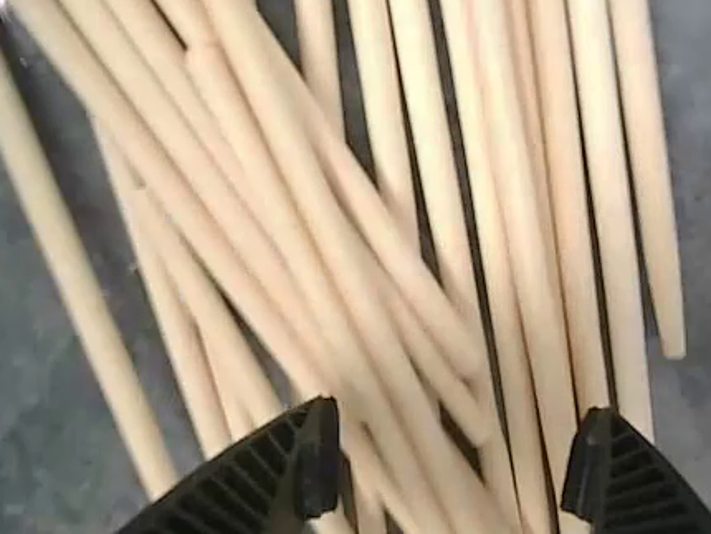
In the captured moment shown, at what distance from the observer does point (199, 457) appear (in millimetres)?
146

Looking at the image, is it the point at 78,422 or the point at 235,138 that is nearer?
the point at 235,138

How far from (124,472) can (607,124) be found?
0.362 feet

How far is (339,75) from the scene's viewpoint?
12.4cm

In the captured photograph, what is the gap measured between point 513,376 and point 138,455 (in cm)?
6.8

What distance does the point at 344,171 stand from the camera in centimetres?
12.1

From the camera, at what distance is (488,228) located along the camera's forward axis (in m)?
0.126

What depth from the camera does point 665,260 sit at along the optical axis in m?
0.128

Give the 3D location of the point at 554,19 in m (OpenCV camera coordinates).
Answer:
(0.031, -0.039, 0.117)

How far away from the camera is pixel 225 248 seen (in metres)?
0.124

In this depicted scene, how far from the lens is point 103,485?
148 millimetres

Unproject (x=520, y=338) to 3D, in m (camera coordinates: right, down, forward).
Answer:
(0.030, 0.013, 0.132)

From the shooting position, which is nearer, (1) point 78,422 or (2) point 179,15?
(2) point 179,15

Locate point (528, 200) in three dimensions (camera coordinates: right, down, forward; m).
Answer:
(0.028, -0.011, 0.122)

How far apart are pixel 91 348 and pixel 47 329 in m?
0.015

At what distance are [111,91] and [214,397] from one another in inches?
2.19

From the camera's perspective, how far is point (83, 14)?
0.378ft

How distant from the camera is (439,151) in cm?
12.2

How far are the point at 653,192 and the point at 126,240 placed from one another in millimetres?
91

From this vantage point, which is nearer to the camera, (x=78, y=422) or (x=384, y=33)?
(x=384, y=33)

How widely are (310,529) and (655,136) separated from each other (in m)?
0.099
